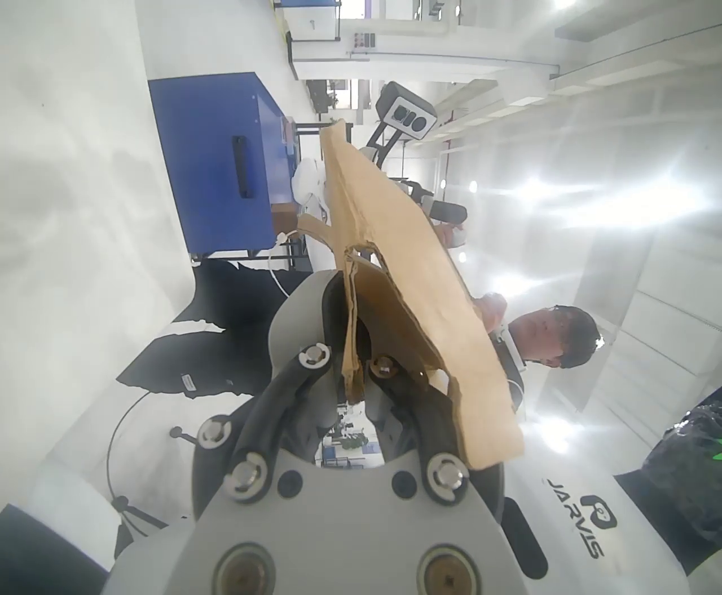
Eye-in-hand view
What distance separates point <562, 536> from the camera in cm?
21.5
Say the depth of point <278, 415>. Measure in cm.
7.4
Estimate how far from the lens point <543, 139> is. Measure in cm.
460.8
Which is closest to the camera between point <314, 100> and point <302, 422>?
point <302, 422>
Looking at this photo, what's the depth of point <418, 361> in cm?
9.6
